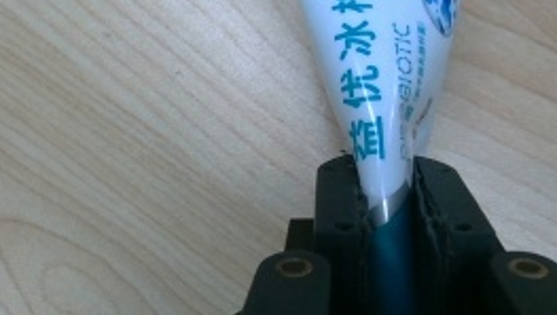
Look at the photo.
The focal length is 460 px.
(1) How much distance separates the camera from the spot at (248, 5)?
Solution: about 13.3cm
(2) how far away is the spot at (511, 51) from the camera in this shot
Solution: about 12.1cm
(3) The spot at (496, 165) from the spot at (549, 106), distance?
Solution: about 2.2cm
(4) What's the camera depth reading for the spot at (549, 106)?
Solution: about 11.7cm
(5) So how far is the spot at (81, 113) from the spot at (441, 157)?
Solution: about 9.9cm
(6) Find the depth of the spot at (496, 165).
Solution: about 11.7cm
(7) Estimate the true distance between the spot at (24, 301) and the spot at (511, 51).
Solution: about 14.7cm
